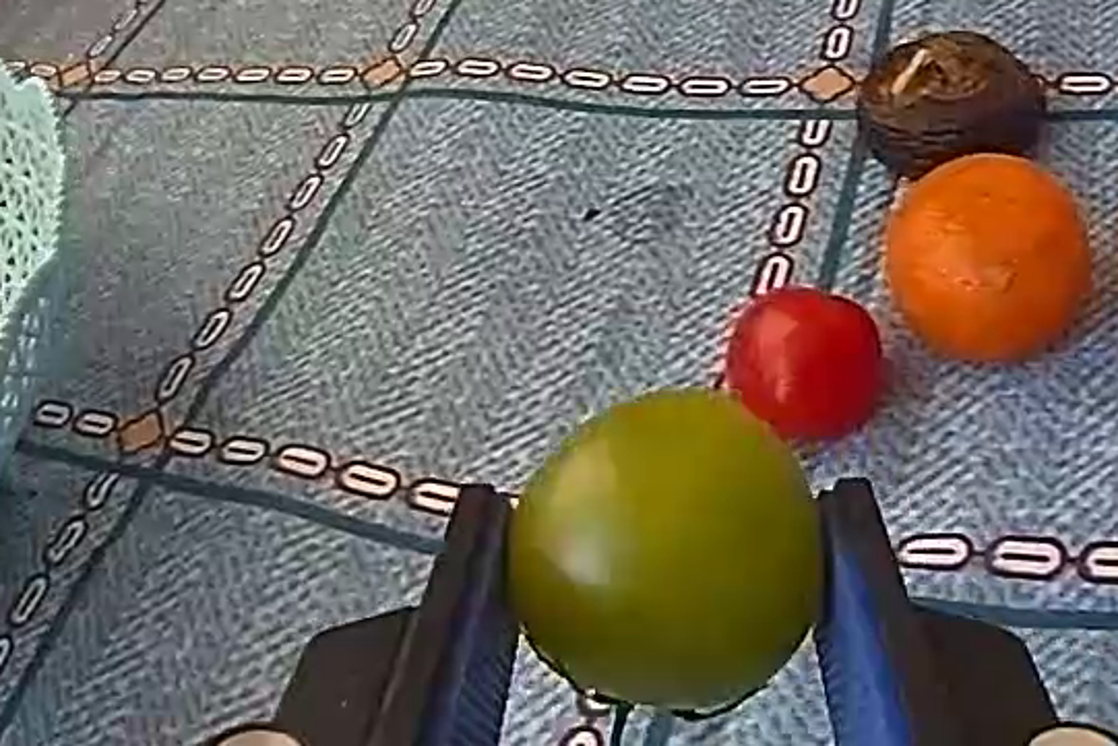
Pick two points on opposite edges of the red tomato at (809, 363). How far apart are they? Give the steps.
Real size ~ 3.1 cm
Endpoints: (746, 305), (871, 419)
Size in the image = sqrt((871 - 746)**2 + (419 - 305)**2) = 169 px
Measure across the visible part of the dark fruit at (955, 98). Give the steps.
Real size ~ 4.3 cm
Endpoints: (859, 119), (1045, 79)
Size in the image = sqrt((1045 - 859)**2 + (119 - 79)**2) = 190 px
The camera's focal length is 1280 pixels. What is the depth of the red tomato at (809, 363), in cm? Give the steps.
Depth = focal length * real size / size in the image = 1280 * 3.1 / 169 = 23.5 cm
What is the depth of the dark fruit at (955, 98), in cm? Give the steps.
Depth = focal length * real size / size in the image = 1280 * 4.3 / 190 = 29.0 cm
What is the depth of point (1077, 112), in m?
0.283
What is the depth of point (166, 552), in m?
0.236
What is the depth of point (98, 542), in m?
0.244
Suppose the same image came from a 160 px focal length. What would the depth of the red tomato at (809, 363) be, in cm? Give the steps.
Depth = focal length * real size / size in the image = 160 * 3.1 / 169 = 2.9 cm
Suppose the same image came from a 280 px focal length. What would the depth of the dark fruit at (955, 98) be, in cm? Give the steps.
Depth = focal length * real size / size in the image = 280 * 4.3 / 190 = 6.3 cm
